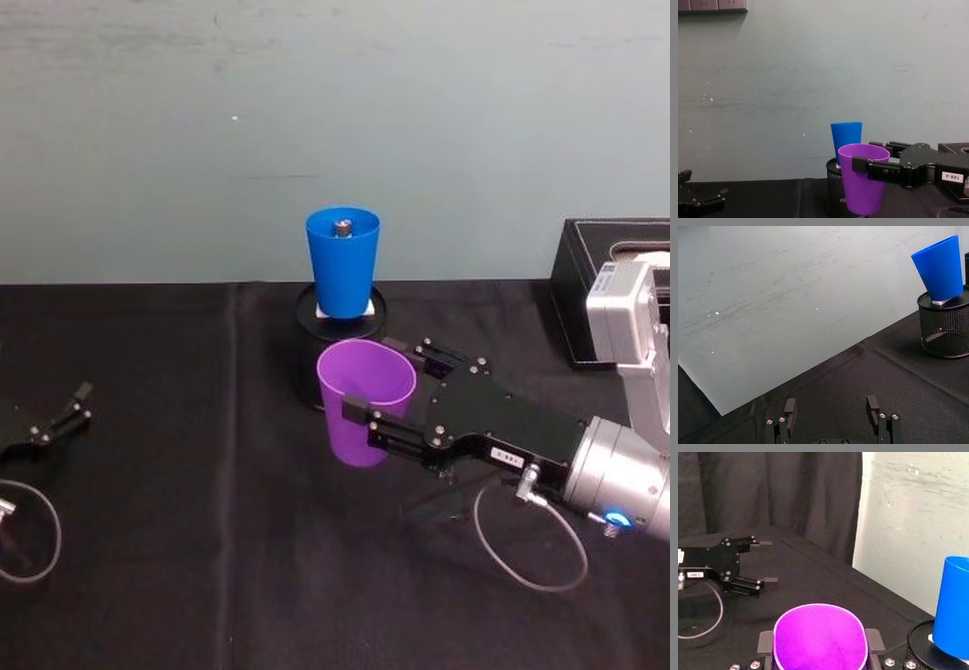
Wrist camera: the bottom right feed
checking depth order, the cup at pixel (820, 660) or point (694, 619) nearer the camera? the cup at pixel (820, 660)
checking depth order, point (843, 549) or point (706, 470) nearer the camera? point (706, 470)
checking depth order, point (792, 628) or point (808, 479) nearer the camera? point (792, 628)
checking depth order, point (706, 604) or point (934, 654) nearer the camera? point (934, 654)
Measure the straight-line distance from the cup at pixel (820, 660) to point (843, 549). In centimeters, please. 86.9 cm
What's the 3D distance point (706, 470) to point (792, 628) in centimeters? 71.6 cm
